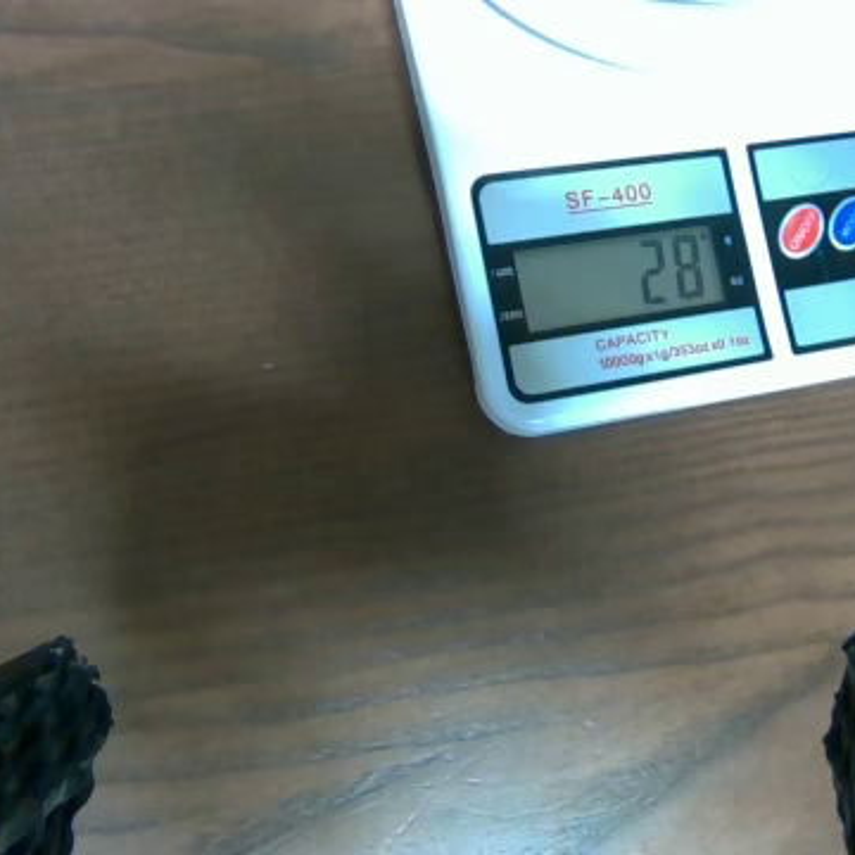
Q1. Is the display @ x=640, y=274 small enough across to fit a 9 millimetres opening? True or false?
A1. False

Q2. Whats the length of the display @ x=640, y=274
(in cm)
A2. About 5.1 centimetres

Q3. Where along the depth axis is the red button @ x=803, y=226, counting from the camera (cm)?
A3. About 19.7 centimetres

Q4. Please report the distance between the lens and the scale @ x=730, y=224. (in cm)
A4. About 19.4 centimetres

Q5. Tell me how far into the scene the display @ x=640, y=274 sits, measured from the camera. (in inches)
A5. About 7.4 inches

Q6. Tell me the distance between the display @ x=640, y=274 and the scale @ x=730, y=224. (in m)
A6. About 0.028 metres

